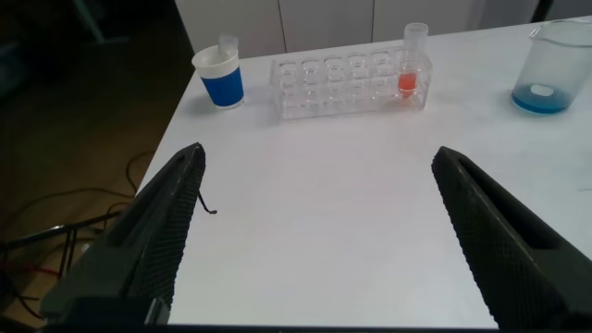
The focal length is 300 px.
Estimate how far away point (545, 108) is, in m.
0.421
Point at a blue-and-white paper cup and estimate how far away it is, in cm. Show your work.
Pixel: (218, 72)
Edges: (209, 47), (240, 104)
Apparent size = sqrt((240 - 209)^2 + (104 - 47)^2) = 65 px
Physical size: about 11.0 cm
Depth = focal length * physical size / apparent size = 300 * 11.0 / 65 = 50.8 cm
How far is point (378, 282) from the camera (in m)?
0.301
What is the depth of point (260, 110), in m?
0.529
